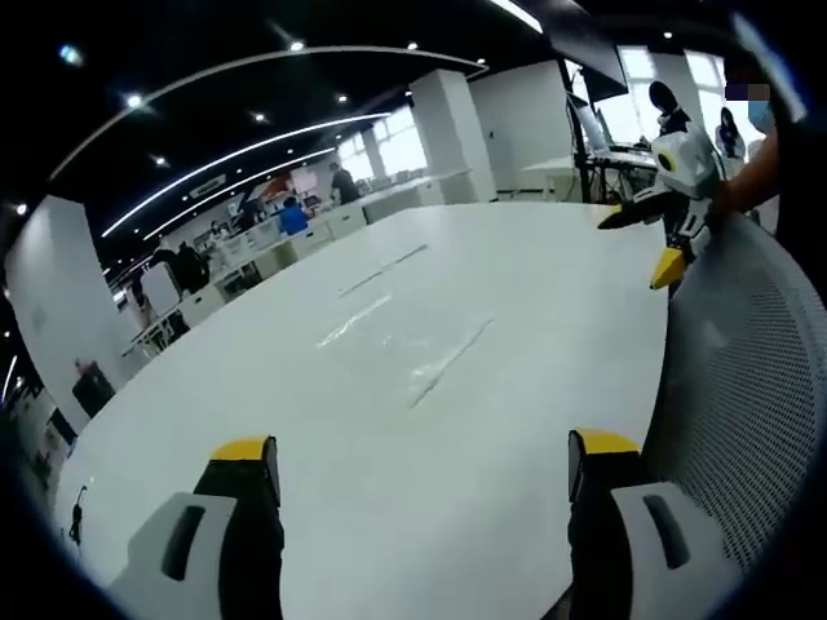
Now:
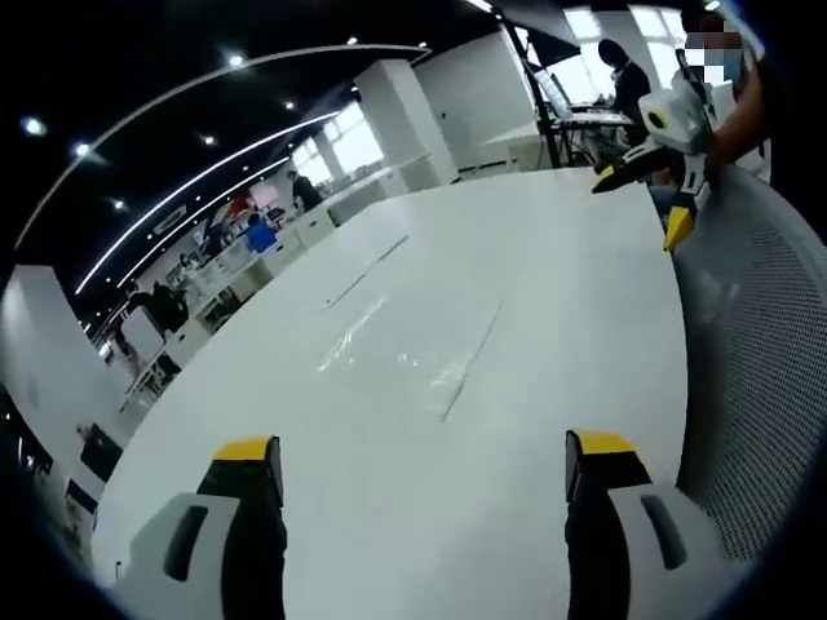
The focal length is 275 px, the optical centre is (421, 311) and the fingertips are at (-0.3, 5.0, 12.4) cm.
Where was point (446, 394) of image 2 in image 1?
[423, 385]
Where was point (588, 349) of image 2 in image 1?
[565, 366]
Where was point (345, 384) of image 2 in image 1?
[337, 364]
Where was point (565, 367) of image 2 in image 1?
[538, 378]
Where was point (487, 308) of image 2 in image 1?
[481, 317]
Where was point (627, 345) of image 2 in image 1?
[603, 369]
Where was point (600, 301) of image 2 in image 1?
[586, 327]
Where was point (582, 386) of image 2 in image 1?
[550, 397]
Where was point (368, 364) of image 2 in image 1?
[362, 350]
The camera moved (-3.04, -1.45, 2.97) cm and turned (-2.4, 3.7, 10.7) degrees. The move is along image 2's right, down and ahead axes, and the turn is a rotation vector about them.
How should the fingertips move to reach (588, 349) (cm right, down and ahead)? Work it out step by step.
Same point in image 1: (565, 366)
Lens distortion: too large to triangulate
Estimated depth ≈ 23.7 cm
Right of the camera ≈ 16.7 cm
Down from the camera ≈ 3.8 cm
From the fingertips = (right, down, depth) − fingertips = (16.7, 3.8, 23.7) − (-0.3, 5.0, 12.4) = (17.0, -1.2, 11.3) cm
Would the fingertips close on that exact spot? no
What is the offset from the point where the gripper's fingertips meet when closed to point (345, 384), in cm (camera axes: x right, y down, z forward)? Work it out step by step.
Same point in image 1: (337, 364)
Lens distortion: small
Corrected for the turn = (337, 364) rotated by (2.4, -3.7, -10.7) degrees = (329, 370)
Parallax in x = 329 − 345 = -16 px
Pixels from centre = 329 − 421 = -92 px
Depth = (focal length × move right − pixels from centre × move ahead) / parallax = (275 × (-3.04) − (-92) × 2.97) / (-16) = (-836 − (-273.24)) / (-16) = -562.76 / (-16) = 35.2 cm
Right of the camera ≈ -10.2 cm
Down from the camera ≈ 9.8 cm
From the fingertips = (right, down, depth) − fingertips = (-10.2, 9.8, 35.2) − (-0.3, 5.0, 12.4) = (-9.9, 4.8, 22.8) cm
Would the fingertips close on that exact spot? no
